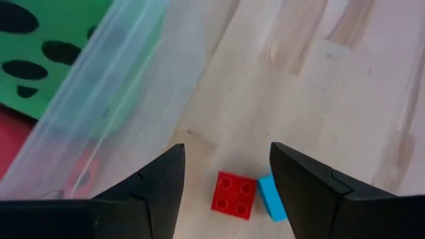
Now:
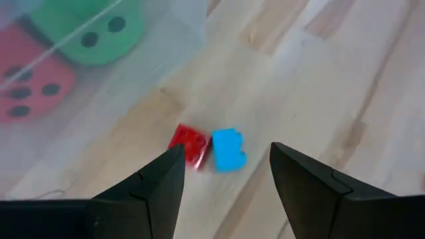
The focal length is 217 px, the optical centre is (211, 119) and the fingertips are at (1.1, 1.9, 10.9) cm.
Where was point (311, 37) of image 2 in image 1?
[336, 47]
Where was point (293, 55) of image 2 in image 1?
[322, 70]
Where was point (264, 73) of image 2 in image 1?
[294, 95]
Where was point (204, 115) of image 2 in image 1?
[241, 153]
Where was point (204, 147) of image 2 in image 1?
[253, 196]
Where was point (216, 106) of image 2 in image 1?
[251, 141]
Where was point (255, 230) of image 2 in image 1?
out of view
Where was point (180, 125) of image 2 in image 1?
[221, 173]
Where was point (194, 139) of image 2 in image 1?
[240, 188]
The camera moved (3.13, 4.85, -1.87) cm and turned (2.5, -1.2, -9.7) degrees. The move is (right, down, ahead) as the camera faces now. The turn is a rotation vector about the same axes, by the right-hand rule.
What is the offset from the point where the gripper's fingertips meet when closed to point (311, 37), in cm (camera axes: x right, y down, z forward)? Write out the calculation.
In image 1: (336, 47)
Lens distortion: small
Without the rotation = (336, 47) rotated by (-2.5, 1.2, 9.7) degrees = (350, 79)
Parallax in y = 79 - 37 = 42 px
Pixels from centre = 79 - 119 = -40 px
Depth = (focal length · move down - pixels from centre · move ahead) / parallax = (217 · 4.85 - (-40) · (-1.87)) / 42 = (1052.45 - 74.8) / 42 = 977.65 / 42 = 23.3 cm
Right of the camera ≈ 10.8 cm
Down from the camera ≈ -8.9 cm
From the fingertips = (right, down, depth) - fingertips = (10.8, -8.9, 23.3) - (1.1, 1.9, 10.9) = (9.7, -10.8, 12.4) cm
Would the fingertips close on that exact spot? no
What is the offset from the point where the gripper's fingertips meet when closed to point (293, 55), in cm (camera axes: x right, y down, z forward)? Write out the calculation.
In image 1: (322, 70)
Lens distortion: small
Without the rotation = (322, 70) rotated by (-2.5, 1.2, 9.7) degrees = (333, 99)
Parallax in y = 99 - 55 = 44 px
Pixels from centre = 99 - 119 = -20 px
Depth = (focal length · move down - pixels from centre · move ahead) / parallax = (217 · 4.85 - (-20) · (-1.87)) / 44 = (1052.45 - 37.4) / 44 = 1015.05 / 44 = 23.1 cm
Right of the camera = (x - centre x) · depth / focal length = (293 - 211) · 23.1 / 217 = 8.7 cm
Down from the camera = (y - centre y) · depth / focal length = (55 - 119) · 23.1 / 217 = -6.8 cm
From the fingertips = (right, down, depth) - fingertips = (8.7, -6.8, 23.1) - (1.1, 1.9, 10.9) = (7.6, -8.7, 12.2) cm
Would the fingertips close on that exact spot? no
